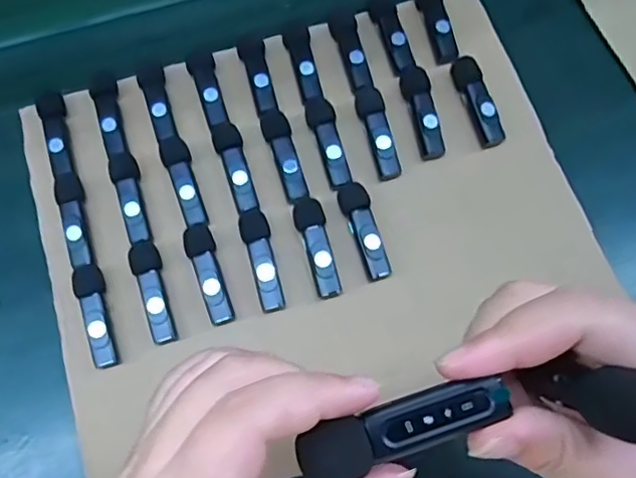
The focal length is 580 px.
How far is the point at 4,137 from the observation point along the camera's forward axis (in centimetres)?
40.2

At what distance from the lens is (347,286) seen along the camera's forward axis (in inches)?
14.67

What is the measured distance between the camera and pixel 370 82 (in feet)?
1.367

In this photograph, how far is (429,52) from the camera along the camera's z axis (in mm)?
431

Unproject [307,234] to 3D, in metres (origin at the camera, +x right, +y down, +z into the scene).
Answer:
(-0.007, -0.002, 0.377)

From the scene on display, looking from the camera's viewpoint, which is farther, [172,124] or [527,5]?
[527,5]

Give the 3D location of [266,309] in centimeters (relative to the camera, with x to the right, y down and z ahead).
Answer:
(-3.3, 4.5, 36.5)

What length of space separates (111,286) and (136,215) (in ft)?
0.160

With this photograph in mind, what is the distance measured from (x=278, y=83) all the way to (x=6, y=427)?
0.949ft

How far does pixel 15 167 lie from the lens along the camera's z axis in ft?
1.293

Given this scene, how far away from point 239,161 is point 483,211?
163 millimetres

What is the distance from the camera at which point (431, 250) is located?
38.0 cm

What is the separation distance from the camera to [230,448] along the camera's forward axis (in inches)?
5.94

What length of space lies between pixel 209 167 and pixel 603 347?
27.4 cm

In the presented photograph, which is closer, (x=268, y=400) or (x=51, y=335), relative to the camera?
(x=268, y=400)

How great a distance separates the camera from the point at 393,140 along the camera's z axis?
15.73 inches

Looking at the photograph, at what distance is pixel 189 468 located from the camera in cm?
15.0

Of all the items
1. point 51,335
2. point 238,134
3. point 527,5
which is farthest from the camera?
point 527,5

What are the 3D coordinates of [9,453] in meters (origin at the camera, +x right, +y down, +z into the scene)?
(-0.190, 0.132, 0.339)

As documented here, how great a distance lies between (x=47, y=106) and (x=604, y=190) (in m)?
0.382

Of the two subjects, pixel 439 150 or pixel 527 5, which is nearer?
pixel 439 150

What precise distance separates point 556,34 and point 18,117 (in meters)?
0.397

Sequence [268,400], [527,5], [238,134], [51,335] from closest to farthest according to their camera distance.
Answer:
1. [268,400]
2. [51,335]
3. [238,134]
4. [527,5]
